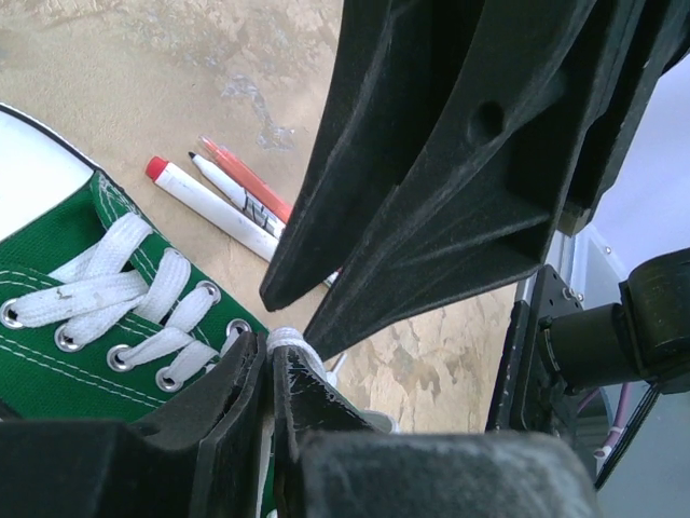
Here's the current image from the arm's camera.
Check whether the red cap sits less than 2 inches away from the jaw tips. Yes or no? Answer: No.
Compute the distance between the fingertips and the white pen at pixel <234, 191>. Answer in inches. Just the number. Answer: 4.8
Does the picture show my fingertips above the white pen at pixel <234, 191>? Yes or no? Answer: No.
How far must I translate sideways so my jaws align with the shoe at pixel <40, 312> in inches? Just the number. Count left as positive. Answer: +2.6
